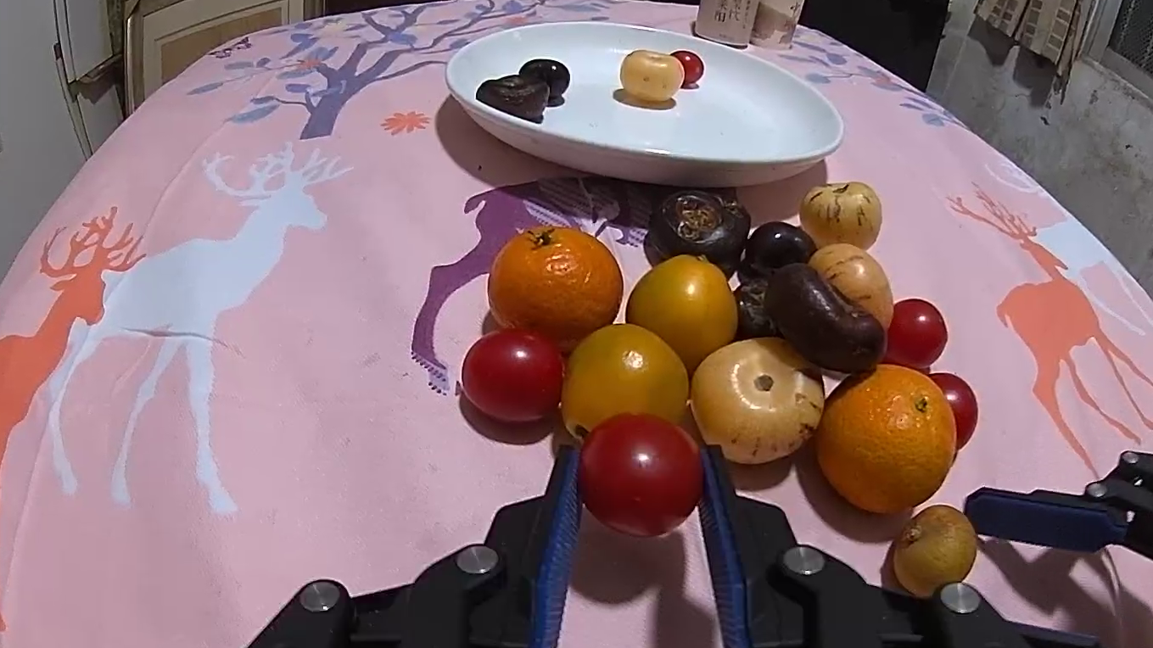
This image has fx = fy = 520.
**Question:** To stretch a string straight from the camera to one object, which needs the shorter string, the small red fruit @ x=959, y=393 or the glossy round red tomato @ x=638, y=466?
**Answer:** the glossy round red tomato

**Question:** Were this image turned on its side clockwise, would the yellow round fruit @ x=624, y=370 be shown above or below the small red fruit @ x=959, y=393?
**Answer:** above

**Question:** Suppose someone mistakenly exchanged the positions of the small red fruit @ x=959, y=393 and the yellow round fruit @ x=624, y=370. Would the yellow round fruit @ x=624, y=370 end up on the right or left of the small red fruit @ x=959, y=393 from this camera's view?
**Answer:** right

